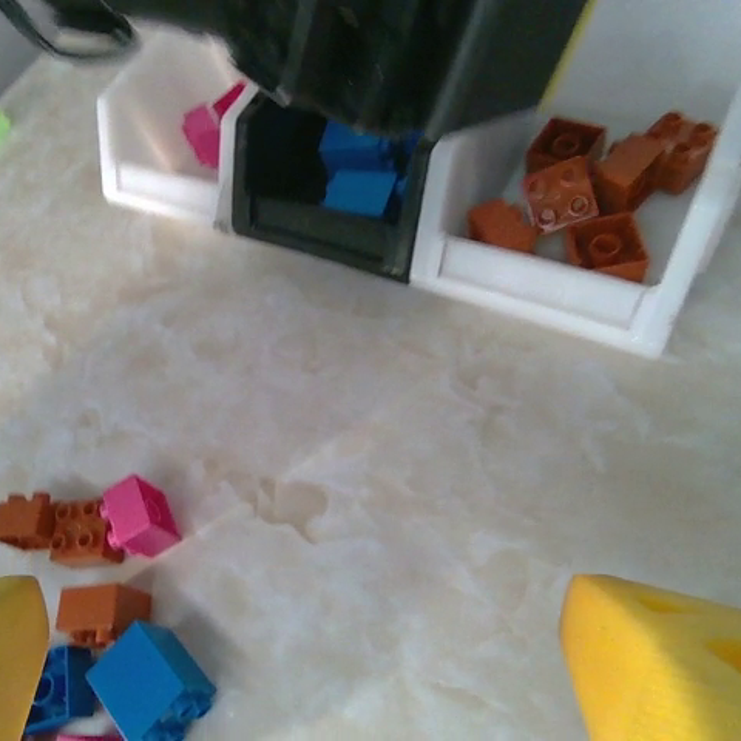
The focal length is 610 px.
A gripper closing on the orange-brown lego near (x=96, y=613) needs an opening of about 28 mm.
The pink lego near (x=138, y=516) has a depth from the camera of 294 mm.
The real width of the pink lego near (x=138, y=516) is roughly 30 mm.
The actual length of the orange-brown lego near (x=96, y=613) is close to 42 mm.
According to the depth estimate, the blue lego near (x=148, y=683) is 253 mm from the camera.
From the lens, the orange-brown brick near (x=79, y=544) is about 305 mm away.
